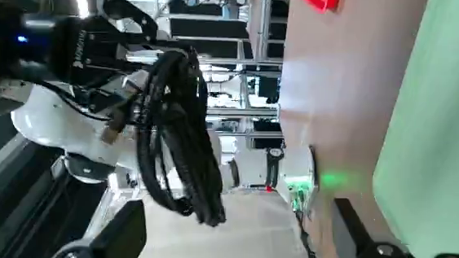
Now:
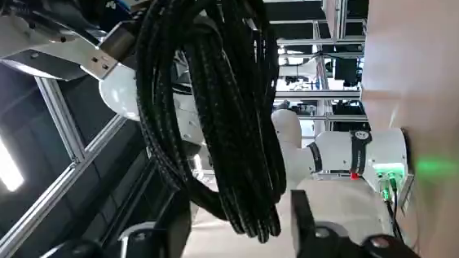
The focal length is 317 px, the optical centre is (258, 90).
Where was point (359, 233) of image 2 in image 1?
[275, 242]
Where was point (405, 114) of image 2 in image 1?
[312, 133]
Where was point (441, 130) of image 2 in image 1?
[338, 148]
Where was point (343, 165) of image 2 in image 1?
[259, 179]
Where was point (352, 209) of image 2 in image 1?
[269, 221]
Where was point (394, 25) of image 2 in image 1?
[305, 54]
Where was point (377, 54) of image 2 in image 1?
[292, 78]
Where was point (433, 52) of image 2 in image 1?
[333, 82]
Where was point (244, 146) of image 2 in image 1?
moved
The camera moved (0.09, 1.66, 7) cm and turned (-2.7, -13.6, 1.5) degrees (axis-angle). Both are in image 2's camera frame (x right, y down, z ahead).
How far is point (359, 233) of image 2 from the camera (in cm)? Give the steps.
Match in image 1: (275, 242)
Lens distortion: small
With the camera's turn undone = (275, 242) rotated by (2.7, 13.6, -1.5) degrees = (356, 229)
Disparity in y = 229 - 233 = -4 px, too small to triangulate
Depth by eye: about 153.7 cm
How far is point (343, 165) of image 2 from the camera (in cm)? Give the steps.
Match in image 1: (259, 179)
Lens distortion: small
With the camera's turn undone = (259, 179) rotated by (2.7, 13.6, -1.5) degrees = (337, 164)
Disparity in x = 337 - 343 = -6 px, too small to triangulate
Depth by eye: about 88.8 cm
